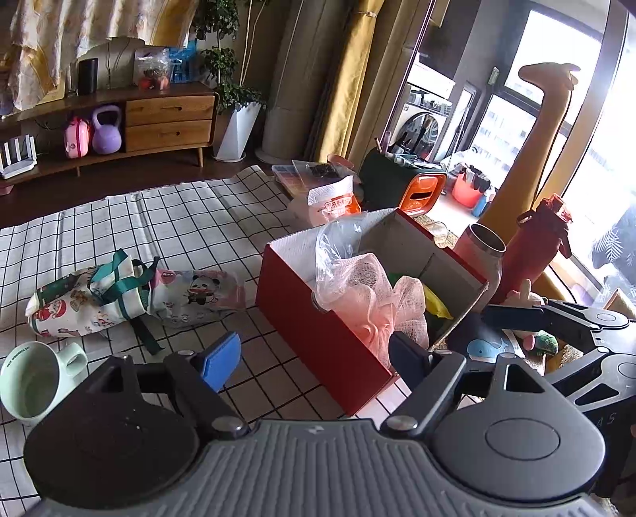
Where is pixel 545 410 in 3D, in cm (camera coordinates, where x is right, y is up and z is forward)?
(5.8, -3.7, 5.1)

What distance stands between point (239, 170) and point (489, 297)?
1619mm

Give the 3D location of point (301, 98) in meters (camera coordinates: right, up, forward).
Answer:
(-0.084, 1.006, 1.603)

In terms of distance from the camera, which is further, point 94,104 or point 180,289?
point 94,104

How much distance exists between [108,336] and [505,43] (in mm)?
3405

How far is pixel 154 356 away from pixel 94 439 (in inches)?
12.12

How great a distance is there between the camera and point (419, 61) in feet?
5.137

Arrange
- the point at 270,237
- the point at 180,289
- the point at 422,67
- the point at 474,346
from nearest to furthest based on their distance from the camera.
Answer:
the point at 180,289 < the point at 474,346 < the point at 270,237 < the point at 422,67

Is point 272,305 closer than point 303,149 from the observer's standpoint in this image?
Yes

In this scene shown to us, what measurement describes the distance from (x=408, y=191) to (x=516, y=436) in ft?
2.063

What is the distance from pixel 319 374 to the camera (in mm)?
340

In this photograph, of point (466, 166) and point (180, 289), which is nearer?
point (180, 289)

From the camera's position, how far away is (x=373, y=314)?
29.7 centimetres

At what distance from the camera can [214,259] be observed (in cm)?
45.3

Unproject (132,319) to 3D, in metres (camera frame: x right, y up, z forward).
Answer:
(-0.235, -0.070, 0.329)

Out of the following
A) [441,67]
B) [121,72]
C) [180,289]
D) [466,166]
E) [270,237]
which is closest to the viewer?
[180,289]

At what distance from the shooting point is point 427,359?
0.105 m

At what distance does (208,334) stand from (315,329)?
14.1 centimetres

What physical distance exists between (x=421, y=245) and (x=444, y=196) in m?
2.346

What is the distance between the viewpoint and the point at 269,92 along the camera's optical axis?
1.685 m

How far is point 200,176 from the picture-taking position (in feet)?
5.164

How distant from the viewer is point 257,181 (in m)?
0.643

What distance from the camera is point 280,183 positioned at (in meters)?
0.650
